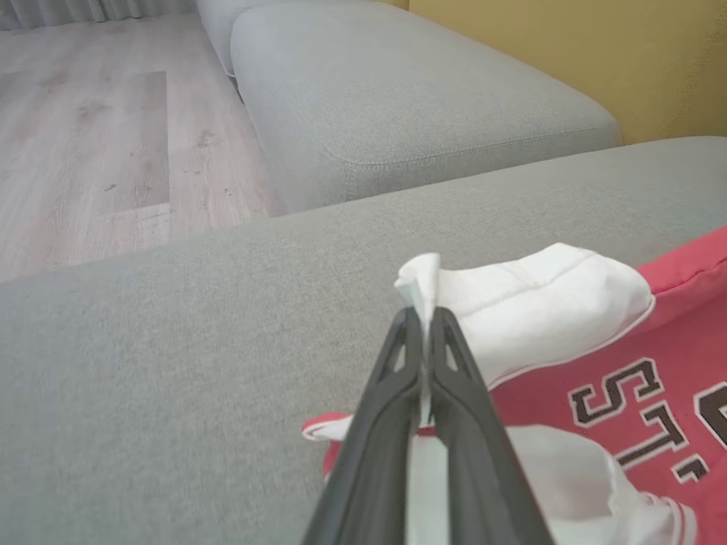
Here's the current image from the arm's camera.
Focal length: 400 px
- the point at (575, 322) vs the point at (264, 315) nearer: point at (575, 322)
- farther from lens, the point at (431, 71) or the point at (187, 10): point at (187, 10)
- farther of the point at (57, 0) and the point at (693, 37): point at (57, 0)
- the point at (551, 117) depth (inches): 24.5
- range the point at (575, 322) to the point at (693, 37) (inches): 28.8
